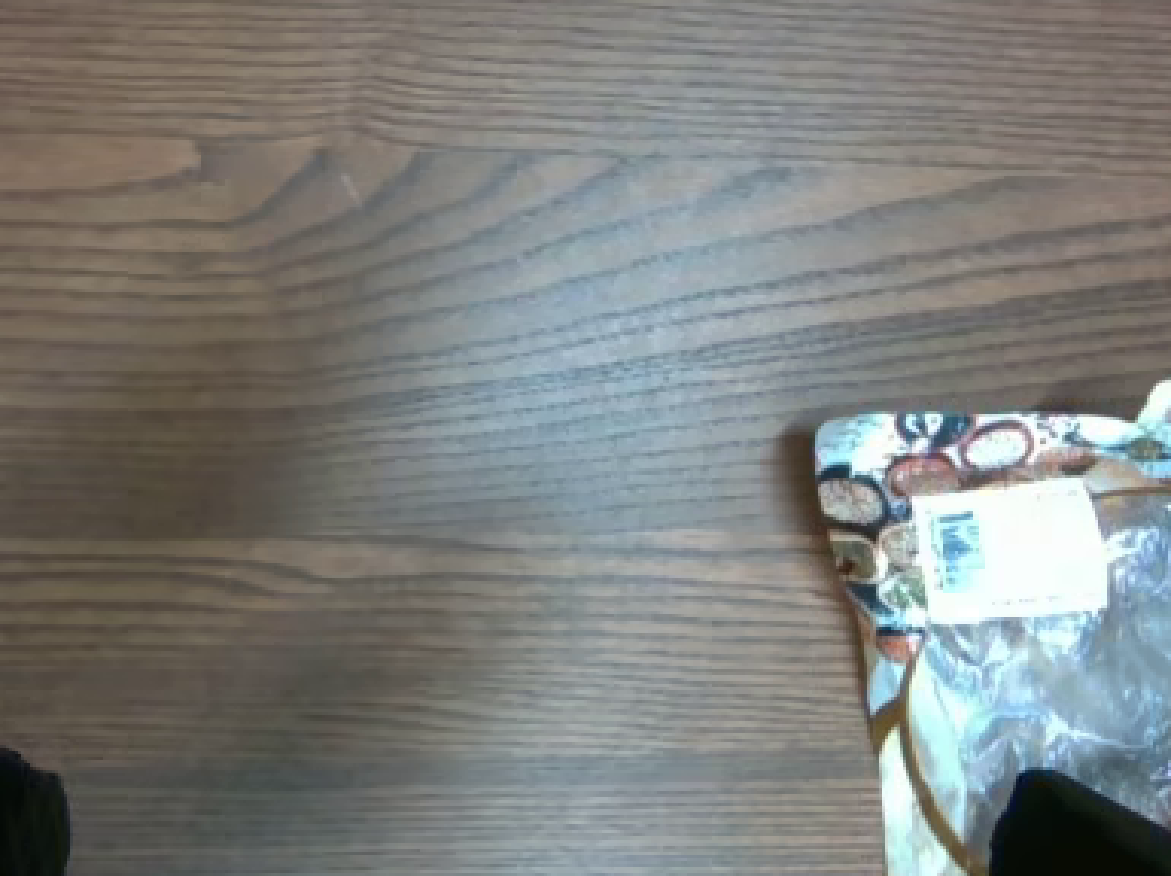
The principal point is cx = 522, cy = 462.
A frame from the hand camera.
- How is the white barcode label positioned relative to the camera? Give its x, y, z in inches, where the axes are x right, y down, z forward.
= [5.6, 0.9, 11.4]
